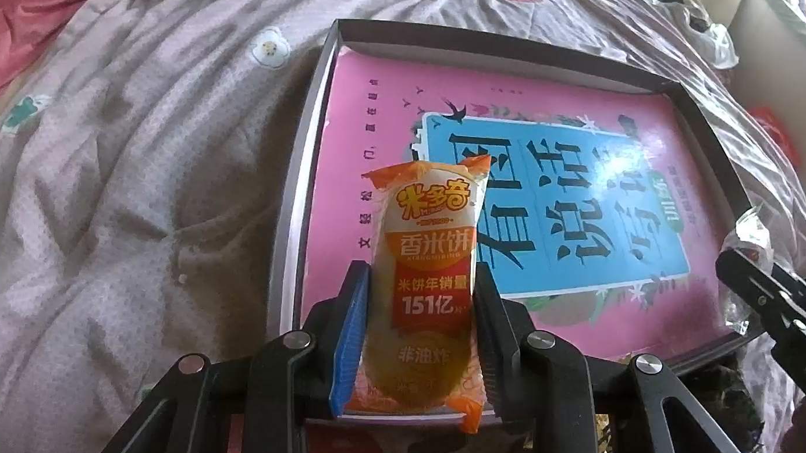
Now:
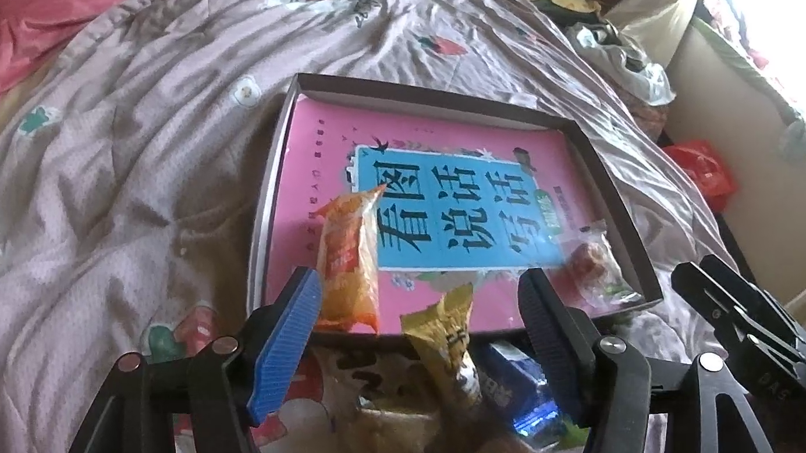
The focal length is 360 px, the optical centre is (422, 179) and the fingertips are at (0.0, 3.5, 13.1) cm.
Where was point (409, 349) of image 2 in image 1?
[512, 425]
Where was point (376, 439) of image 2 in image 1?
out of view
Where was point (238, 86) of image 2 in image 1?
[258, 41]
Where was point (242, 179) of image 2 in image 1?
[261, 168]
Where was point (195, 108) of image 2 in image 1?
[202, 74]
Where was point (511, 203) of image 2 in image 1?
[625, 190]
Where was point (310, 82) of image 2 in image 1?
[356, 30]
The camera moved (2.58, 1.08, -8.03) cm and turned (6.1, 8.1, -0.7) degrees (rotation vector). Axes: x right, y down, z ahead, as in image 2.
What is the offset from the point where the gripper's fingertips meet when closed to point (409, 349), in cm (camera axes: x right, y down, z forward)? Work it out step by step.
Match in image 1: (512, 425)
Lens distortion: too large to triangulate
Depth: about 18.8 cm
Right of the camera: about -0.8 cm
Down from the camera: about 9.6 cm
Offset = (right, down, depth) - fingertips = (-0.8, 9.6, 18.8) - (0.0, 3.5, 13.1) = (-0.8, 6.1, 5.7) cm
Between the fingers? no
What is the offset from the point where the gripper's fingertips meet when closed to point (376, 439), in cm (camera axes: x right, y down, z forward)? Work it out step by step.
Match in image 1: out of view, so can't triangulate
Depth: about 13.7 cm
Right of the camera: about -2.2 cm
Down from the camera: about 12.3 cm
Offset = (right, down, depth) - fingertips = (-2.2, 12.3, 13.7) - (0.0, 3.5, 13.1) = (-2.2, 8.8, 0.6) cm
Between the fingers? no
